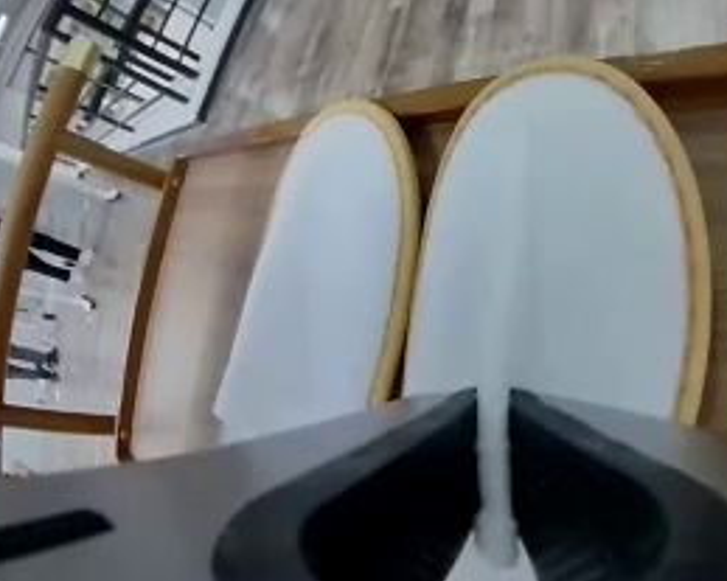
[request] What distance is the point at (x=158, y=77) from the camera at (m)?
[reply] approx. 2.29 metres
[request] the camera and the point at (x=220, y=220) more than 0.65 metres apart? True or false?
[reply] false
[request] What's the distance to the point at (x=183, y=425) from the camera position (m)?
[reply] approx. 0.32 metres
[request] In this picture, how far from the camera is the point at (x=439, y=7) (m)?
[reply] approx. 1.14 metres
[request] What distance separates the point at (x=366, y=57) from the camera (m)?
[reply] approx. 1.36 metres
[request] please estimate depth for the point at (x=206, y=110)
(Unit: m)
[reply] approx. 2.37 metres
[request] Is the point at (x=138, y=18) at less than 1 metre from the camera? True or false?
[reply] false
